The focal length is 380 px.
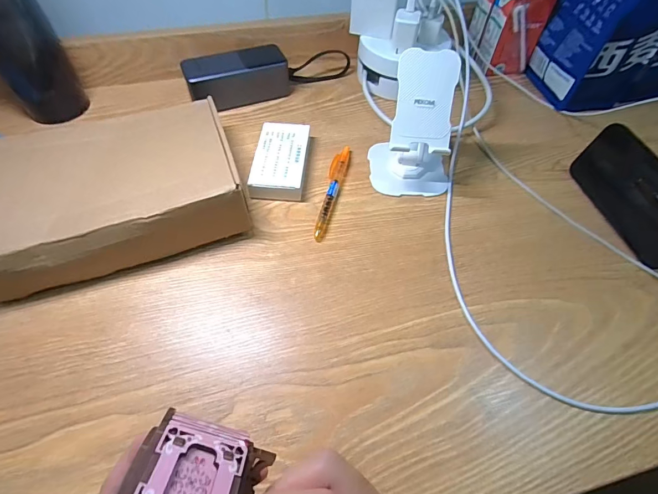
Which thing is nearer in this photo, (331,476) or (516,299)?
(331,476)

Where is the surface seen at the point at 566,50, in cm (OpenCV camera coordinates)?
(31.1, -25.7, 49.8)

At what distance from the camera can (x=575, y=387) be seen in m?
0.30

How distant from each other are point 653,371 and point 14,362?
1.696 feet

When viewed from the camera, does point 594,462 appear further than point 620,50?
No

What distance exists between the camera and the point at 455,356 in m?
0.32

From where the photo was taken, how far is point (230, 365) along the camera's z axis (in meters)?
0.31

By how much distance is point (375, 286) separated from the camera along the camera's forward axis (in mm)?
353

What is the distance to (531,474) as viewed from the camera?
267 millimetres

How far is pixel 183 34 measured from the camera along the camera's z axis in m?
0.50

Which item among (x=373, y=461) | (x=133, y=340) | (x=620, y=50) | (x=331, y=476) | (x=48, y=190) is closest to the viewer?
(x=331, y=476)

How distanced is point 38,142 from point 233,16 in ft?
1.29

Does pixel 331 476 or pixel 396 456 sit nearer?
pixel 331 476

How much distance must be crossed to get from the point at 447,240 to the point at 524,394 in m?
0.15

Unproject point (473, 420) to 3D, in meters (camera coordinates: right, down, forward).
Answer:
(0.109, 0.131, 0.288)

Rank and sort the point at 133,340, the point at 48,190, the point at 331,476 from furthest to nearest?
the point at 48,190 > the point at 133,340 > the point at 331,476

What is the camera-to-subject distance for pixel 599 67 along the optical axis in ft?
1.57

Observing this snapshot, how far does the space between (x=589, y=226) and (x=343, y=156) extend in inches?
10.90

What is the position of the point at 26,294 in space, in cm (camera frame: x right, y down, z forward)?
(-25.8, 4.0, 32.5)

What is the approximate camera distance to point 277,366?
0.31m

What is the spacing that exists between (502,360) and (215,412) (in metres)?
0.23

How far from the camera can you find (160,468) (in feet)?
0.47

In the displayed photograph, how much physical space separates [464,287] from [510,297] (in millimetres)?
41
